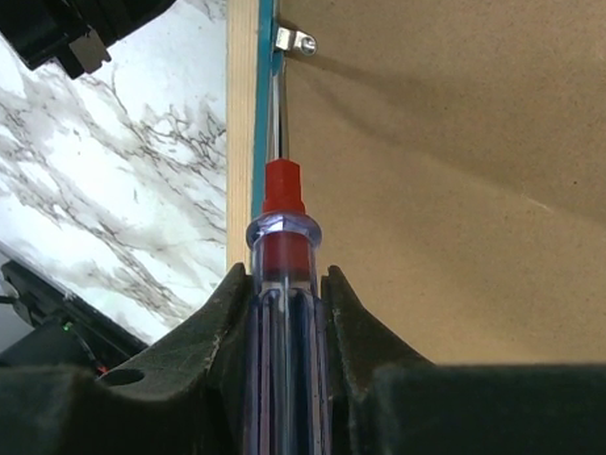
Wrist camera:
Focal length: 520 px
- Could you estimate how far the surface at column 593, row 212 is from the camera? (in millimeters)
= 158
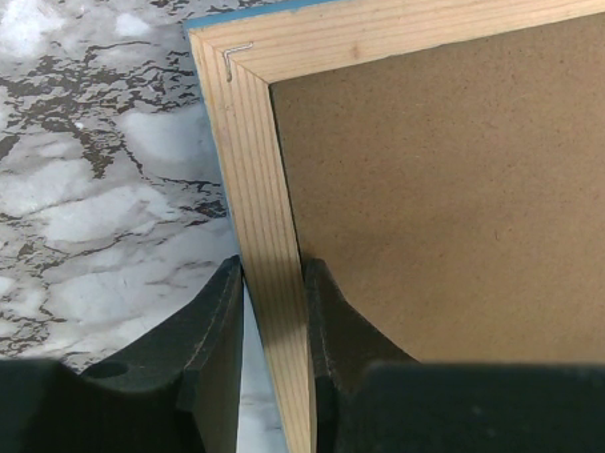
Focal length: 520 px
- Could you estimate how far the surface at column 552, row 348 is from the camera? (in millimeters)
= 188
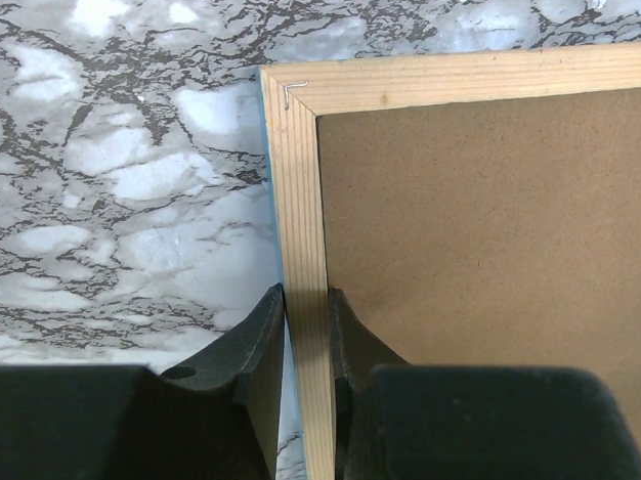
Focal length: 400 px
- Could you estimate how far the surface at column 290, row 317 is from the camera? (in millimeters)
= 110
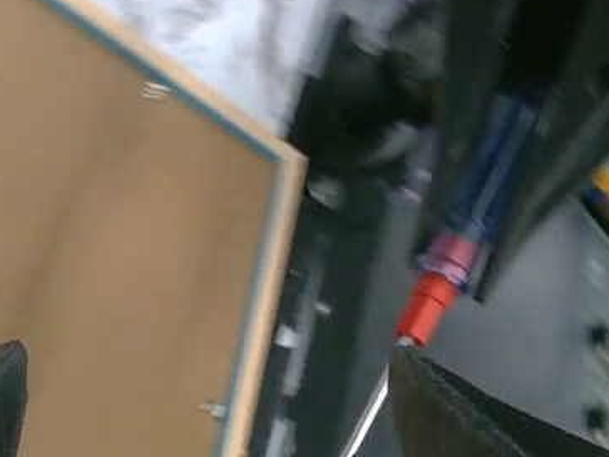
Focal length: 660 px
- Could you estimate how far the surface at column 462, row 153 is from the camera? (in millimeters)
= 220
